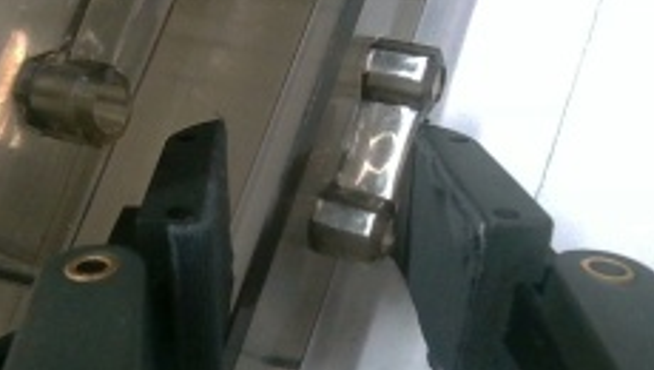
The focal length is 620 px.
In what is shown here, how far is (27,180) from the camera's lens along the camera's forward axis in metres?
0.076

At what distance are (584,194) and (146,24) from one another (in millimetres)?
73

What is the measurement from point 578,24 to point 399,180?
45 millimetres

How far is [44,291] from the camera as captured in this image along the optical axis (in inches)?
2.50

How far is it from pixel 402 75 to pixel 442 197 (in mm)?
23

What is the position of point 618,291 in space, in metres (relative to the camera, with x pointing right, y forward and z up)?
(0.032, 0.071, -0.012)

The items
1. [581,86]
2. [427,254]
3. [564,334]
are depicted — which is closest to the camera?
[564,334]

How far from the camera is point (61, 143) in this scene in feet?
0.261

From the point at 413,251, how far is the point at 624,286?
31 mm

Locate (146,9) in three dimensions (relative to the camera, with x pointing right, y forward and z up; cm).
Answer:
(-2.4, 8.1, 2.3)

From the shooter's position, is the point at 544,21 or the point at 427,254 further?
the point at 544,21

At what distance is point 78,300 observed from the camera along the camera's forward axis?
0.207 ft

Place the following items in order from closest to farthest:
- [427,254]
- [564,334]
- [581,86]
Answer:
1. [564,334]
2. [427,254]
3. [581,86]

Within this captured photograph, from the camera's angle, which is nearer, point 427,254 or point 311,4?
point 427,254

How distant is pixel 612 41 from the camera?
4.37 inches

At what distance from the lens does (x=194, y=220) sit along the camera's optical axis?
0.074m

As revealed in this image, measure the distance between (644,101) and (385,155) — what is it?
0.144ft

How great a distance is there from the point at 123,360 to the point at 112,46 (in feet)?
0.132

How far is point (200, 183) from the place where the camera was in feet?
0.269

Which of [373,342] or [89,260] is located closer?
[89,260]

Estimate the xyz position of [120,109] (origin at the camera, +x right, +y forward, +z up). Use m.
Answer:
(-0.025, 0.073, 0.009)

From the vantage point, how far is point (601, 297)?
0.069m

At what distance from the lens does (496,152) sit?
11.1cm
